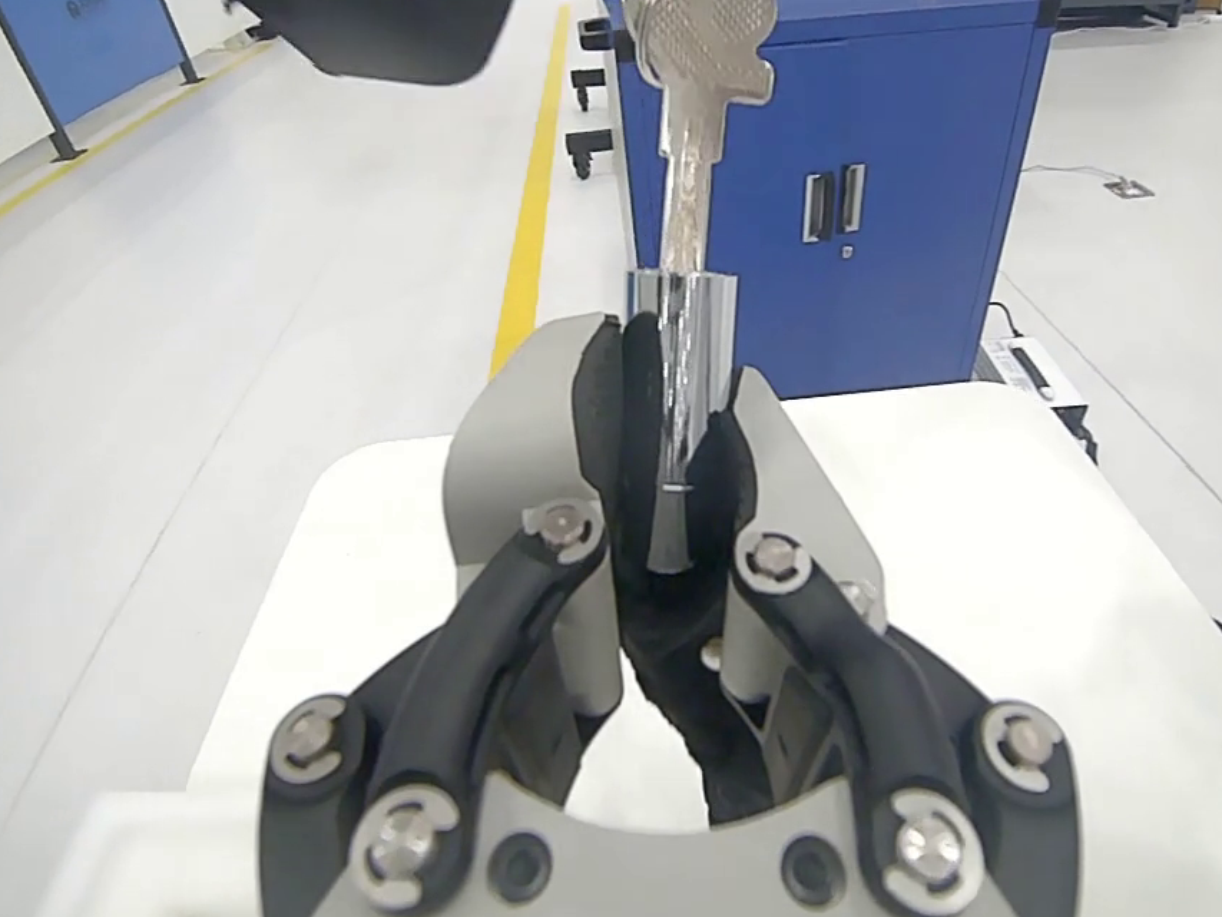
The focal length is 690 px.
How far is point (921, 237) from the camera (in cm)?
111.2
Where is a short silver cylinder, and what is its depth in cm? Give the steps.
Location: (696, 308)
Edges: (682, 274), (682, 570)
Apparent size = 570 − 274 = 296 px
True size ≈ 4.6 cm
Depth = focal length × true size ÷ apparent size = 690 × 4.6 ÷ 296 = 10.7 cm
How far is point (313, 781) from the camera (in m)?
0.068
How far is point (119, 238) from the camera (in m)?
2.438
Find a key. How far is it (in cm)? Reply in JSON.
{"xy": [696, 19], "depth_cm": 11.4}
